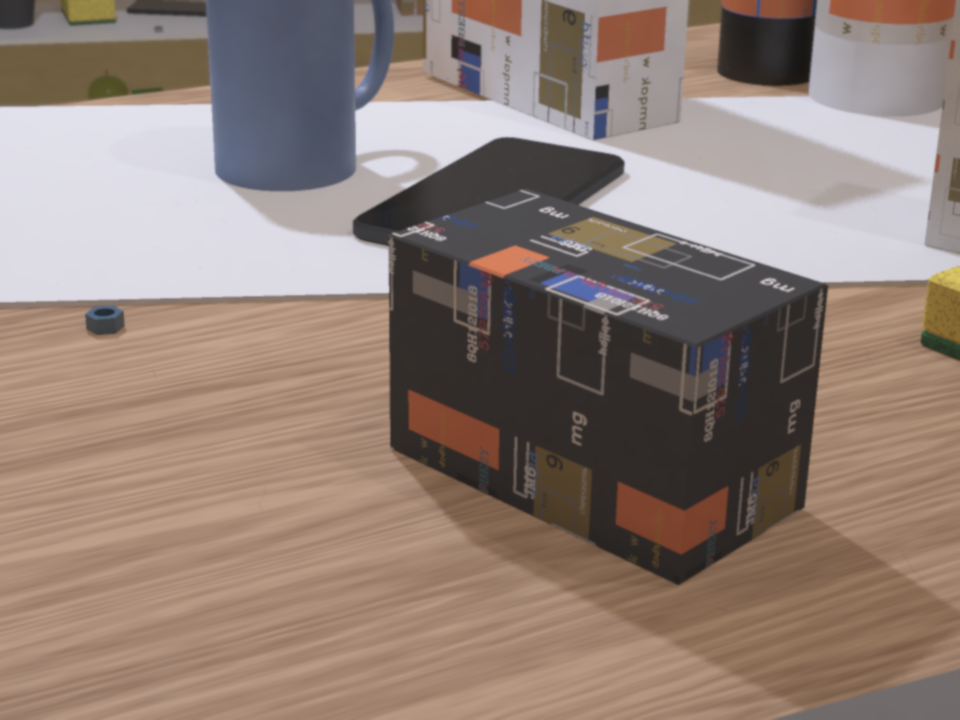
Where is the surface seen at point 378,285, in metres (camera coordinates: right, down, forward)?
(-0.042, -0.031, 0.711)

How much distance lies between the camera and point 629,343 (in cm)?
49.2

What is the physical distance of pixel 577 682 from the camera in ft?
1.520

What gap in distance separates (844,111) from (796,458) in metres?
0.462

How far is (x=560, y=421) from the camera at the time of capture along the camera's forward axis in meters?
0.522

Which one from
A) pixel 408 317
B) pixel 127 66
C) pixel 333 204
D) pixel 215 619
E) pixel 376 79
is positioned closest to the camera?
pixel 215 619

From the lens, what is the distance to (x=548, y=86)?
91.7 cm

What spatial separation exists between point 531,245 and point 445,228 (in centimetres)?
3.1

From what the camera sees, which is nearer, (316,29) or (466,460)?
(466,460)

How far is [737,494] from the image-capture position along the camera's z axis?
516mm

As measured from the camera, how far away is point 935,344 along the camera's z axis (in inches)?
26.12

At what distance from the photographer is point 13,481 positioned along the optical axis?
560 mm

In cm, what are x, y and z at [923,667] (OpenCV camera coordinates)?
(12.2, 8.4, 47.2)

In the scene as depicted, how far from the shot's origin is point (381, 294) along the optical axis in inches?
27.74

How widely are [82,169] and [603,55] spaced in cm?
26.8

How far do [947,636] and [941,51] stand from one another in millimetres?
532

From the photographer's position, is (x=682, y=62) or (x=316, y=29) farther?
(x=682, y=62)
